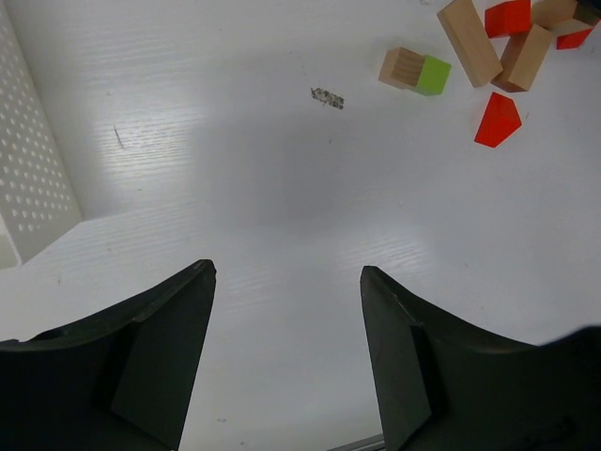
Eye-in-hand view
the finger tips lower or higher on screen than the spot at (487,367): higher
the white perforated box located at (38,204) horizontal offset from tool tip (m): left: 0.166
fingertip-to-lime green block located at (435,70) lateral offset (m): right: 0.116
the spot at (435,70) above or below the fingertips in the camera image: above
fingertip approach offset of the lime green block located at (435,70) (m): 0.213
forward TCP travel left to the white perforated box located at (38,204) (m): 0.080
